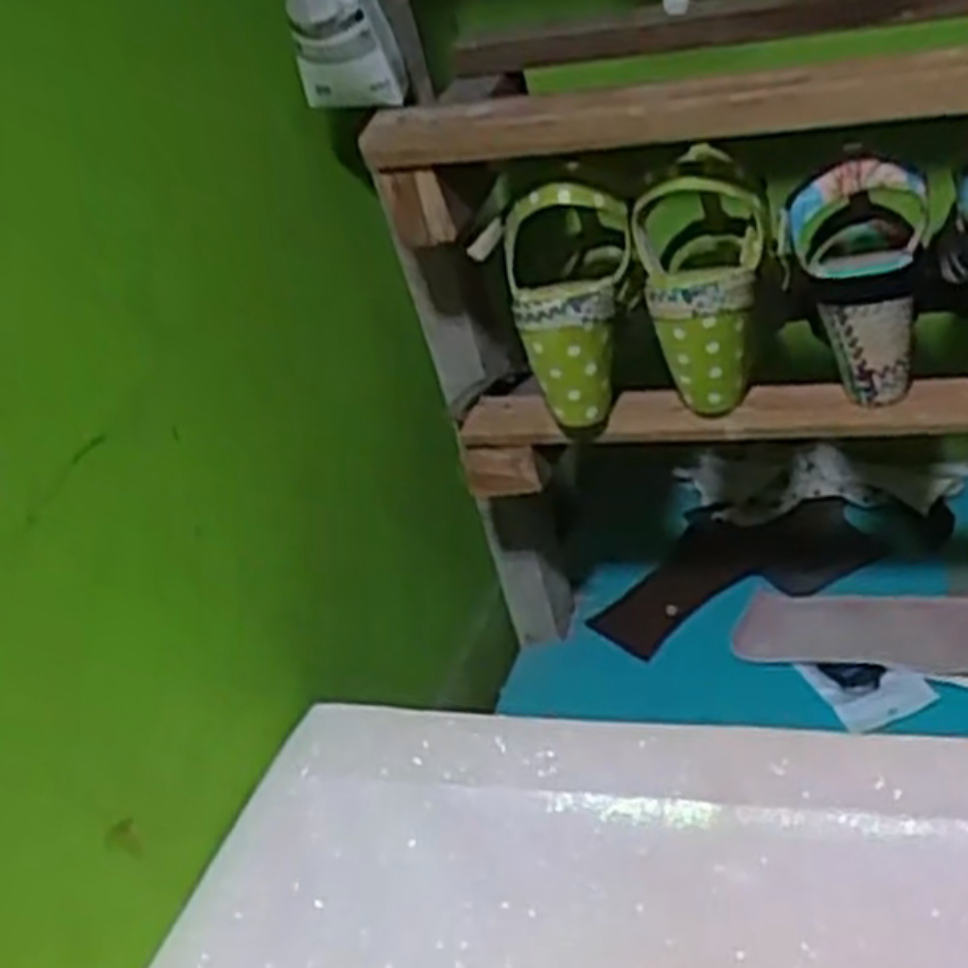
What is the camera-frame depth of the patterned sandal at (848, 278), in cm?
73.0
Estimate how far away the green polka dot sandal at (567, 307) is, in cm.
77.3
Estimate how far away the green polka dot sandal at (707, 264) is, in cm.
75.1
